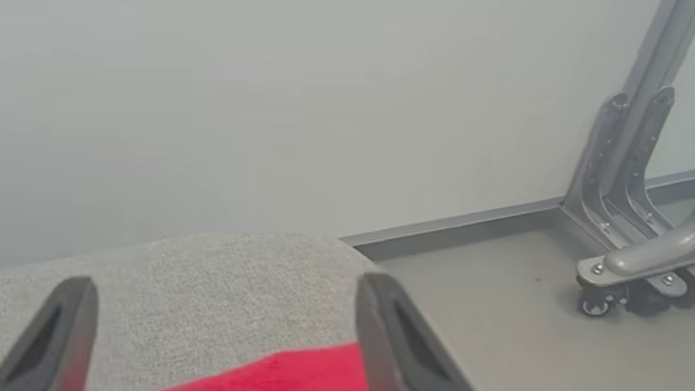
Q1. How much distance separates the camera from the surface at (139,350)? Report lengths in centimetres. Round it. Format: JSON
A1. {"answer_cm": 29}

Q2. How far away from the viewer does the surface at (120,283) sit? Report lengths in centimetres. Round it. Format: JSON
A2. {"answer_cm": 33}

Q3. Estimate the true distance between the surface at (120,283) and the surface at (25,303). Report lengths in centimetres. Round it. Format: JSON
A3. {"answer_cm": 5}

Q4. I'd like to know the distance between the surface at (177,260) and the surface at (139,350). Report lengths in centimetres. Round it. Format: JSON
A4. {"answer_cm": 7}

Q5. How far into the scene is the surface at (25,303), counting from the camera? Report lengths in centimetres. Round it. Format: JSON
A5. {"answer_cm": 31}

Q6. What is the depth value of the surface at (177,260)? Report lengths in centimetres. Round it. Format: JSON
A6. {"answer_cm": 35}

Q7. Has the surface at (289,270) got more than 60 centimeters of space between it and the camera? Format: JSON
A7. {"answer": false}

